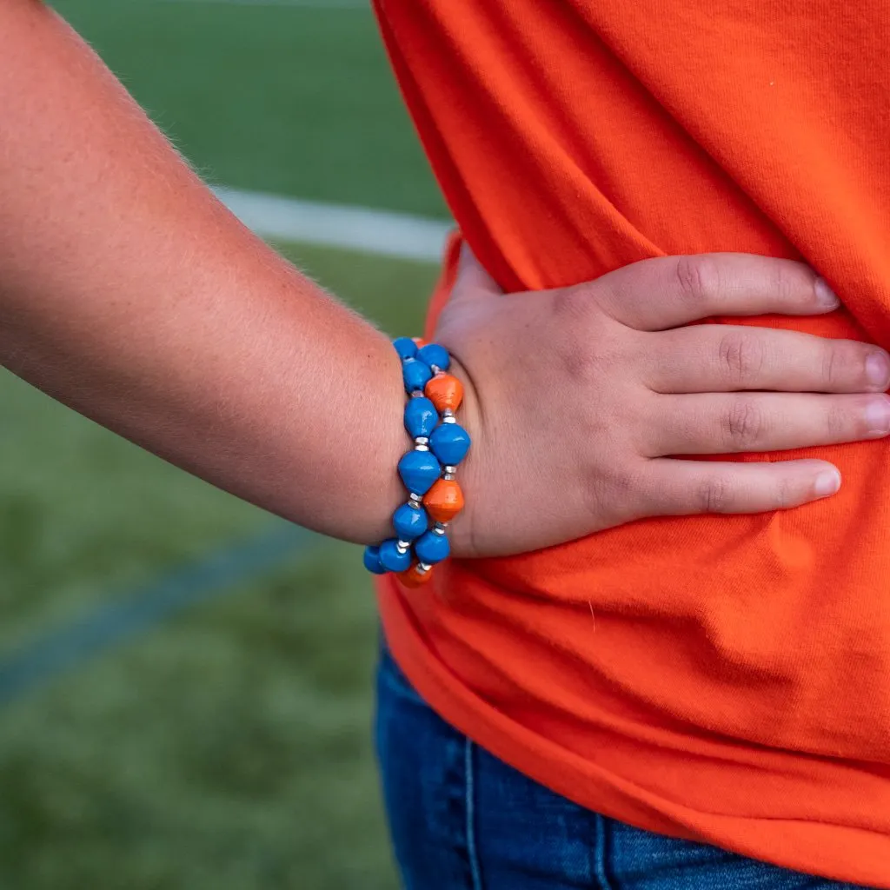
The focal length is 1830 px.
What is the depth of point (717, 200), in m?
0.479
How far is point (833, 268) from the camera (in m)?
0.465
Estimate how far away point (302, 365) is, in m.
0.468
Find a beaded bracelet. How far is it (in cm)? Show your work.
Position in the image: (424, 466)
Edge pixels: (414, 587), (437, 344)
Apparent size = √((437 − 414)² + (587 − 344)²) = 244 px
Actual size ≈ 6.5 cm
Depth = focal length × actual size / apparent size = 1830 × 6.5 / 244 = 48.8 cm
